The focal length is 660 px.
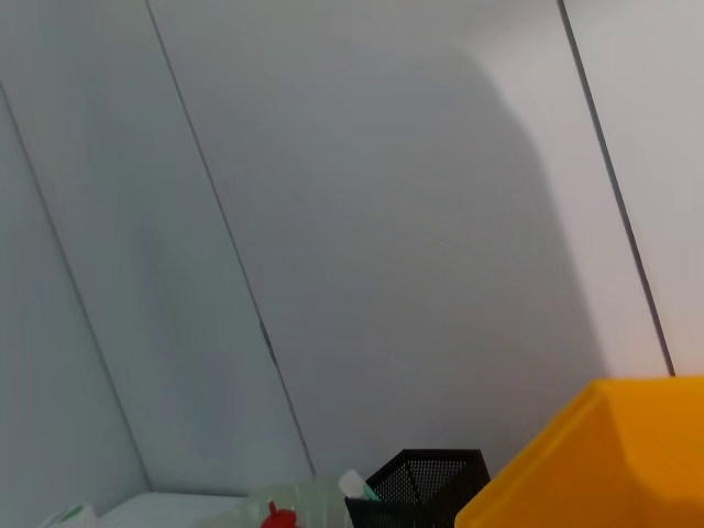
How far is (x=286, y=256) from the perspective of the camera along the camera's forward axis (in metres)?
0.67

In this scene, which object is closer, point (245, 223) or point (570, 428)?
point (570, 428)

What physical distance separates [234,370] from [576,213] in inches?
18.15

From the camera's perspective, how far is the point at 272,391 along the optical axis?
74.7cm

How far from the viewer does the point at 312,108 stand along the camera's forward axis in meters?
0.59

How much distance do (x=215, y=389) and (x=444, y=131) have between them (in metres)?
0.47

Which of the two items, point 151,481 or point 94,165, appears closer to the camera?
point 94,165

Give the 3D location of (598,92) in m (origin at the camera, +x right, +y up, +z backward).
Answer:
(0.157, 0.113, -0.441)

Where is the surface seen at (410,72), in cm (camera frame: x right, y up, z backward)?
(4.0, 15.1, -52.1)

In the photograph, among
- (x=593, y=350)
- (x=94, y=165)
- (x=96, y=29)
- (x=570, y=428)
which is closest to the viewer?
(x=570, y=428)

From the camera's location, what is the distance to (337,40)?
55.7 cm

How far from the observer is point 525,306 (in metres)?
0.52

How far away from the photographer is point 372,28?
53.2 centimetres

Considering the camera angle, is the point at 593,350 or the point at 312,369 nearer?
the point at 593,350

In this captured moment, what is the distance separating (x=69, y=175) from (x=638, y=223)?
73.8 centimetres

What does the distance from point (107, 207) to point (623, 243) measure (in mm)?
650

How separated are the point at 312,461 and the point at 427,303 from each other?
0.882ft

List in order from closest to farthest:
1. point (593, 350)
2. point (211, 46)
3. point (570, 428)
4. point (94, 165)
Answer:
1. point (570, 428)
2. point (593, 350)
3. point (211, 46)
4. point (94, 165)

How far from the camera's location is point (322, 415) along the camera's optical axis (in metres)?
0.70

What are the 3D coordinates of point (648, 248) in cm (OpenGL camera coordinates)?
(19.4, 1.2, -45.0)

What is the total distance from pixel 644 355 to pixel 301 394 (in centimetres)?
36.5

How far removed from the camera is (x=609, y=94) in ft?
1.44

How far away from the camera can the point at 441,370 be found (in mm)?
585
